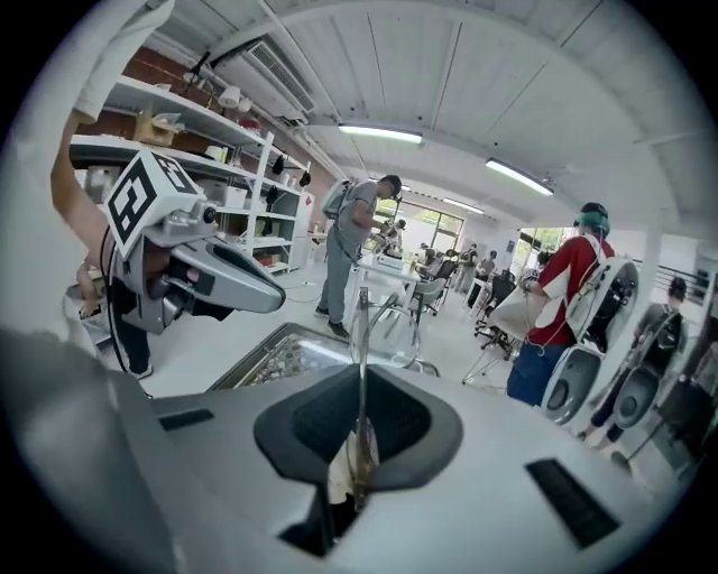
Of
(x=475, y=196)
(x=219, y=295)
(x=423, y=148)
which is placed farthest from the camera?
(x=475, y=196)

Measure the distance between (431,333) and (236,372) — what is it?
2.373m

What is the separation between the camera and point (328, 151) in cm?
357.3

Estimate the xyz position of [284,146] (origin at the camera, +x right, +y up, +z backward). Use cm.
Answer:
(-143.5, 241.1, -235.7)

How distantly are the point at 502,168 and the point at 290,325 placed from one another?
9.933 feet

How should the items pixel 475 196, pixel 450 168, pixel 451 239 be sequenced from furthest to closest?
pixel 451 239, pixel 475 196, pixel 450 168

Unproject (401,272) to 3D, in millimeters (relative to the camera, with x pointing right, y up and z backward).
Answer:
(340, 76, -1552)

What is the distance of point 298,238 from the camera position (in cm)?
290.2

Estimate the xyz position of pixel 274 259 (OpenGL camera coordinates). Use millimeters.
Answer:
(-1523, 363, -2620)

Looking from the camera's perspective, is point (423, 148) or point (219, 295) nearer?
point (219, 295)

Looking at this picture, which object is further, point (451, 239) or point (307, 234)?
point (451, 239)

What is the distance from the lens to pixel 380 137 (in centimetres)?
254.0

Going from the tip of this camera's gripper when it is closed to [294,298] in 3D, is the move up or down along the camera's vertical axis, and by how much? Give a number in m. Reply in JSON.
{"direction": "down", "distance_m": 0.188}

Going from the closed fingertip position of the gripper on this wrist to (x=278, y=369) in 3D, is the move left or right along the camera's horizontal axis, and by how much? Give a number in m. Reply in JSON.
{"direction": "left", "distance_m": 0.245}

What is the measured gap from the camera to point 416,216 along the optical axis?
471.6 centimetres

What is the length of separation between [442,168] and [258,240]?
12.388 feet

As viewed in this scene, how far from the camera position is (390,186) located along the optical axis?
1.430 m

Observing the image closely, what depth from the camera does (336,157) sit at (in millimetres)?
3830

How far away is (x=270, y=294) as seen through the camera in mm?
137

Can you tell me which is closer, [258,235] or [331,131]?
[258,235]

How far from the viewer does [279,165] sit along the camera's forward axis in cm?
175.7

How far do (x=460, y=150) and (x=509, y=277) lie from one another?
7.022 feet

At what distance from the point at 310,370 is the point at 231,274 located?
1.476 ft

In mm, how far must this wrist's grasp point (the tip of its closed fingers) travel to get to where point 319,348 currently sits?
518

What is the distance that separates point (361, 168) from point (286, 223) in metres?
2.558

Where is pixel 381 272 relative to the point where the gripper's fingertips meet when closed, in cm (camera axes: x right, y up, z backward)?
(16.3, 12.6, -140.1)

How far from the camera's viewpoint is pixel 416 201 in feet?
15.142
